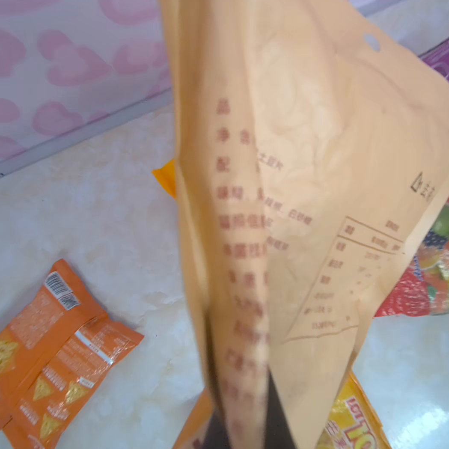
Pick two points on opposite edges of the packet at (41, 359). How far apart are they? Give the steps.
Real span: about 10.9 cm
Edges: (6, 327), (87, 400)
Span in the image = sqrt((87 - 6)^2 + (400 - 327)^2) = 109 px
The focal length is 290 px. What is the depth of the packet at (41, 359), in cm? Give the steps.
Depth = focal length * real span / span in the image = 290 * 10.9 / 109 = 29.0 cm
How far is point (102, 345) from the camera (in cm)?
29.6
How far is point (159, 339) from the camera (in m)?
0.327
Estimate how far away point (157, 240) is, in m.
0.359
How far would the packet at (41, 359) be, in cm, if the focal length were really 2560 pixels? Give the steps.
Depth = focal length * real span / span in the image = 2560 * 10.9 / 109 = 256.0 cm
